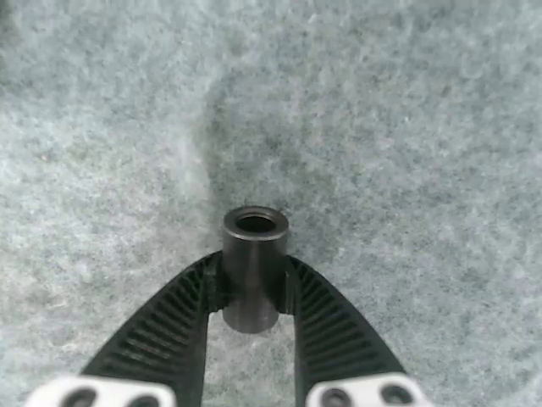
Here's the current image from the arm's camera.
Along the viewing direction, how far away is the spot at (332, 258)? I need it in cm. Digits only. 13.1
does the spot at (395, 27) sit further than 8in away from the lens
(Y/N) N
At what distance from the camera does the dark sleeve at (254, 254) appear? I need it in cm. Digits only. 10.6
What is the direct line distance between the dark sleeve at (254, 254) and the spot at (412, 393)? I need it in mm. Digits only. 51
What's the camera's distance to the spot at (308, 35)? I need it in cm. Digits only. 11.3
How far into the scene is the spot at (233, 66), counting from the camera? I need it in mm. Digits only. 116
